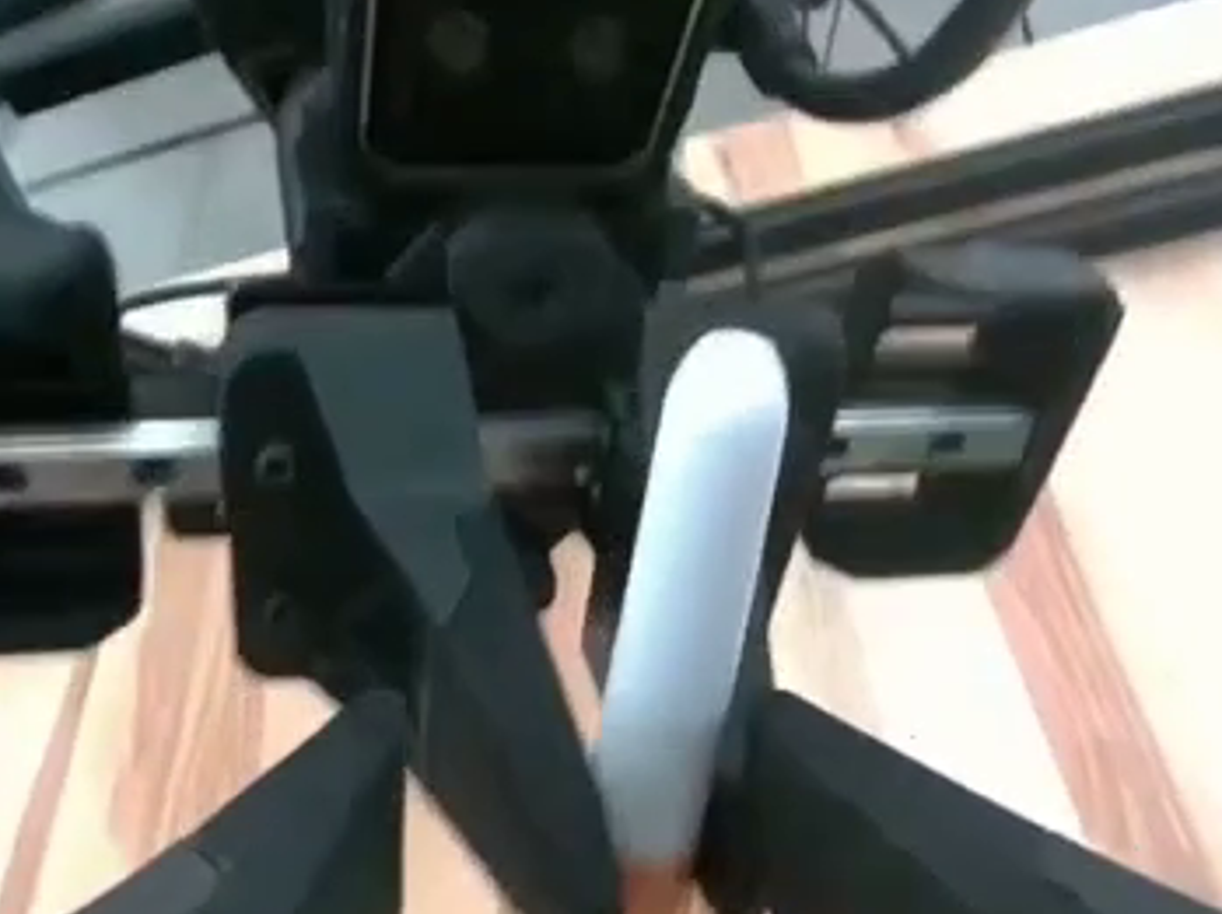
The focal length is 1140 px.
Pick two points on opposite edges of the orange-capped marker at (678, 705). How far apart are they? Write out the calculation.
Physical size ≈ 1.1 cm
Edge pixels: (608, 692), (725, 714)
Size in the image = √((725 − 608)² + (714 − 692)²) = 119 px
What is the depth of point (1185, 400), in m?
0.413
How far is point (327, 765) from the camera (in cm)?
8.9
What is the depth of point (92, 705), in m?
0.477
